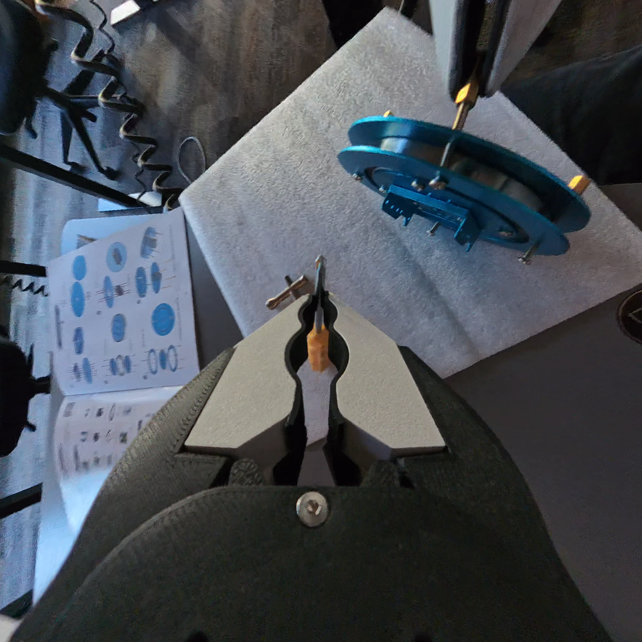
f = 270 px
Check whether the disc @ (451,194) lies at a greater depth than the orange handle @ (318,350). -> No
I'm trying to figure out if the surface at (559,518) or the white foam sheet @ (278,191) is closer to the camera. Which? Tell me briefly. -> The surface at (559,518) is nearer the lens.
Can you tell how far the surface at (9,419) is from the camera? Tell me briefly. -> Depth: 112.5 centimetres.
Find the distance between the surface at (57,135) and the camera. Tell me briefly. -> 183.7 centimetres or so.
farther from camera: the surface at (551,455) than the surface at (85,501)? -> No
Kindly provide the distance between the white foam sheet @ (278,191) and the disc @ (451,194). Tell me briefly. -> 19.4 centimetres
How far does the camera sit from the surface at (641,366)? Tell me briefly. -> The depth is 15.7 centimetres.
